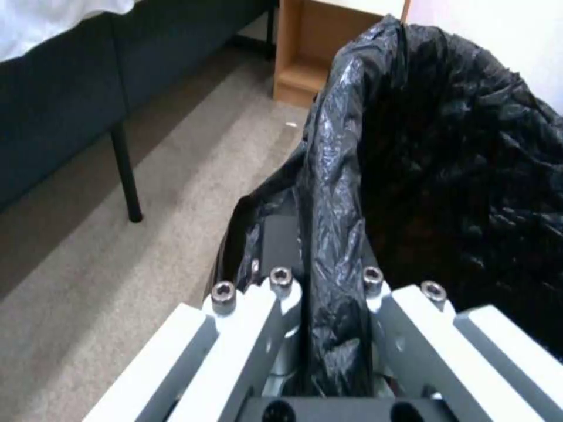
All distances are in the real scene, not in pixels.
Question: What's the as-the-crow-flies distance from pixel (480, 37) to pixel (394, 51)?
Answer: 1.304 metres

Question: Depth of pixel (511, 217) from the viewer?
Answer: 0.192 metres

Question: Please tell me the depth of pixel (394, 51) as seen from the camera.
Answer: 0.138 metres

